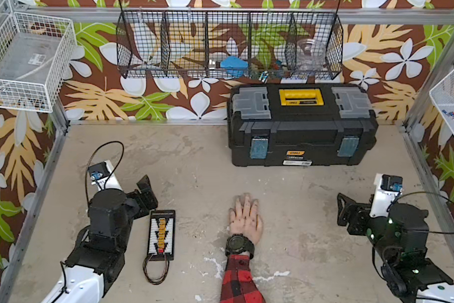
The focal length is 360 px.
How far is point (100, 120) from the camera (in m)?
1.275
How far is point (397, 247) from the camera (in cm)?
63.9
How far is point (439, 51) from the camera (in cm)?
105.9
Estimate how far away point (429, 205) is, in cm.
104.5
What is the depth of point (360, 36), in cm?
102.3
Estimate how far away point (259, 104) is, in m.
1.028
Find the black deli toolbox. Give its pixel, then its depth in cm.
(269, 125), 98.7 cm
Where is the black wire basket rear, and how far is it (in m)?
(194, 37), 1.005 m
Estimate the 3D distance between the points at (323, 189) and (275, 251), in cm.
24.8
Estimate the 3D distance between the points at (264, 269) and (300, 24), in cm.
63.9
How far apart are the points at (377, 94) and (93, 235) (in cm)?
98.8
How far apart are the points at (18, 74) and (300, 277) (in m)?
0.831
